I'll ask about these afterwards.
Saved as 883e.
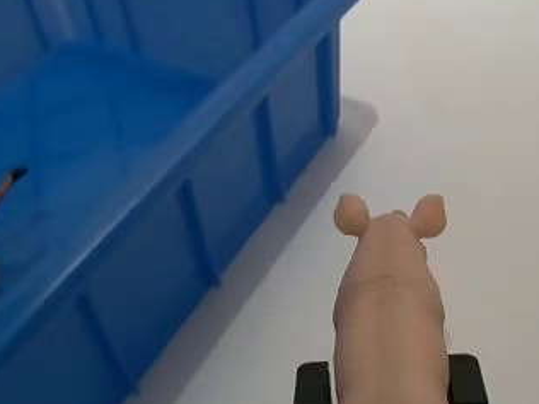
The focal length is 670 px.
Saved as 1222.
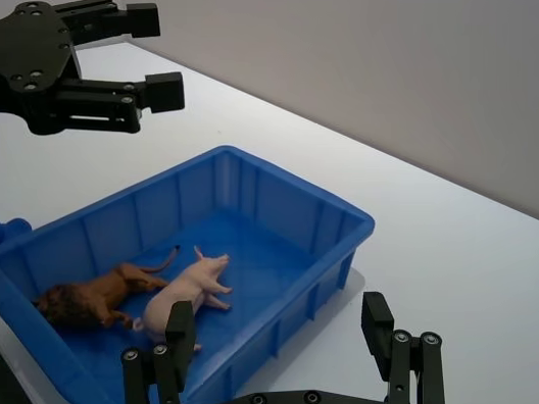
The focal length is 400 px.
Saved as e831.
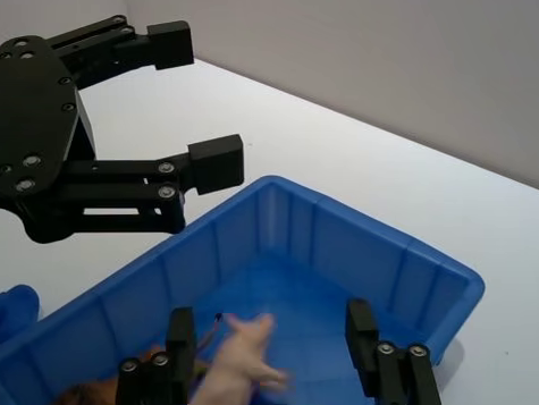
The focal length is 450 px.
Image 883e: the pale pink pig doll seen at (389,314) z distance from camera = 0.16m
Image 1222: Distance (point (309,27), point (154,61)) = 0.36m
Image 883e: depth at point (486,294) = 0.24m
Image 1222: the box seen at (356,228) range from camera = 0.34m
